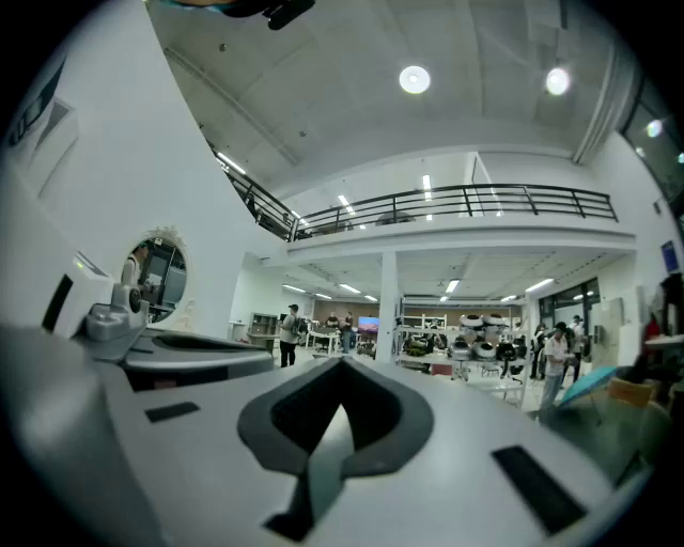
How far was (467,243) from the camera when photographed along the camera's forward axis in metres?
2.072

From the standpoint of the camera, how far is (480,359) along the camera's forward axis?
1.643 m

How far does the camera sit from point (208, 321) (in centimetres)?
101.4

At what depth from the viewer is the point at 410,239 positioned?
2.458 meters

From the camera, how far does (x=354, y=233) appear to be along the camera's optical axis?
2.894 m

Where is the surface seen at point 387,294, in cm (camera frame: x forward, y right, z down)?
(239.1, 66.0, 30.0)

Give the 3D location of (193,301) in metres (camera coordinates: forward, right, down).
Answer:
(0.918, -1.093, 0.198)

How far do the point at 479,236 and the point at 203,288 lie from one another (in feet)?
11.033

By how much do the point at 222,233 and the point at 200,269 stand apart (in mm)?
355

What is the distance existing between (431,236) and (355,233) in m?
1.303

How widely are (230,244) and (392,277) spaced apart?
84.53 inches

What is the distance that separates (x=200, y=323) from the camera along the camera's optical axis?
945 millimetres

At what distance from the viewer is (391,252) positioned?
8.366ft

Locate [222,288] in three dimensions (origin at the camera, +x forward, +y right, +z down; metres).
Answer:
(1.153, -1.004, 0.119)

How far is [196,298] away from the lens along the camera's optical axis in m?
0.933

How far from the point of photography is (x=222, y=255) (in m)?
1.149
